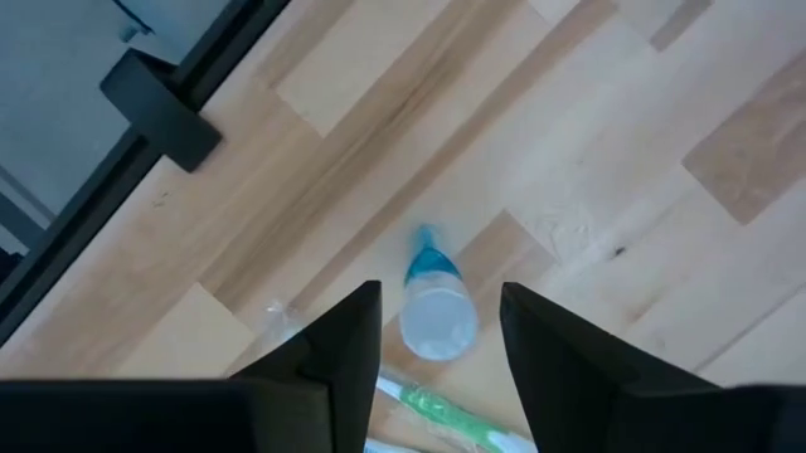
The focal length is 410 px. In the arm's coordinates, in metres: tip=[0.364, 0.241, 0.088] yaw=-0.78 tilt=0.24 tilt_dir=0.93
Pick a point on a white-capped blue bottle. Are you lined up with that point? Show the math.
White-capped blue bottle: at (438, 316)
Where the gripper would land: (441, 290)
Error right in the image ~ -0.001 m
Error up in the image ~ -0.008 m
Image right, in the arm's axes = (cos(yaw), sin(yaw)) = (cos(-0.78), sin(-0.78)) = (0.711, -0.703)
Image up, in the arm's axes = (-sin(yaw), cos(yaw)) = (0.703, 0.711)
Move = error right * image right + error up * image up = -0.001 * (0.711, -0.703) + (-0.008) * (0.703, 0.711) = (-0.006, -0.005) m
Goal = tip + move = (0.364, 0.241) + (-0.006, -0.005) = (0.358, 0.236) m
Distance to move = sqrt((-0.006)**2 + (-0.005)**2) = 0.008 m
Lined up (within 0.02 m)? 0.008 < 0.02, so yes
